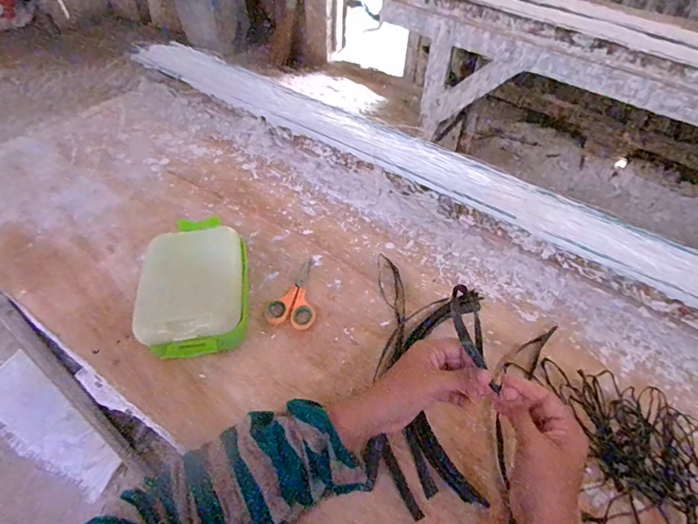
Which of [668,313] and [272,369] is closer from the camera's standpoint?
[272,369]

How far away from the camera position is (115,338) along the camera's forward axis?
51.6 cm

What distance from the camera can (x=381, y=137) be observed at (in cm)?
73.9

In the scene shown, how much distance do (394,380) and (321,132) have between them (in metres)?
0.49

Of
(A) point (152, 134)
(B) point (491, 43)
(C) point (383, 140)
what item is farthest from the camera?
(B) point (491, 43)

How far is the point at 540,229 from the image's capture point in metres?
0.62

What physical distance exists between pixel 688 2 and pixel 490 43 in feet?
3.73

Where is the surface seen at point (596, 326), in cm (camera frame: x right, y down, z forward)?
(32.5, 8.4, 56.7)

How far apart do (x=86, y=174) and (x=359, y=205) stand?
457mm

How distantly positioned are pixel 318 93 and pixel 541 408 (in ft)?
8.60

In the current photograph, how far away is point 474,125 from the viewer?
2.18 meters

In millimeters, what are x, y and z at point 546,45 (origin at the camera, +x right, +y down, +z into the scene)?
(581, -634, 1267)

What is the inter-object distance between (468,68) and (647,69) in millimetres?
505

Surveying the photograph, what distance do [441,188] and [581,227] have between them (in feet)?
0.67

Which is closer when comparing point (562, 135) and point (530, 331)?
point (530, 331)

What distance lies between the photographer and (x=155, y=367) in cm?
49.2

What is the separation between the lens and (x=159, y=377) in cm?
48.6

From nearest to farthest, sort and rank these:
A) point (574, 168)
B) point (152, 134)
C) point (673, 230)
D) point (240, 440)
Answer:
1. point (240, 440)
2. point (152, 134)
3. point (673, 230)
4. point (574, 168)

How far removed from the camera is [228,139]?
31.75 inches

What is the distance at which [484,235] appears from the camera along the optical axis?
2.165 ft

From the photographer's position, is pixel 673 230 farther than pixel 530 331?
Yes

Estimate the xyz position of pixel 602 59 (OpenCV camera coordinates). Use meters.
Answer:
(0.711, -0.568, 1.212)

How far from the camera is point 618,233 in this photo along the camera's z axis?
0.60 metres
